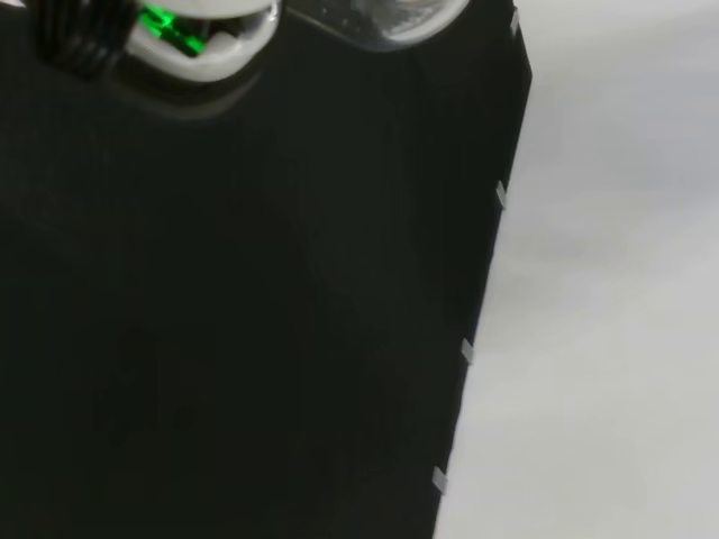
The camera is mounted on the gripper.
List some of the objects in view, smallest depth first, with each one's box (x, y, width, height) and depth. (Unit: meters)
1. gray tape piece: [433, 467, 15, 27], 0.818 m
2. gray tape piece: [462, 339, 12, 26], 0.904 m

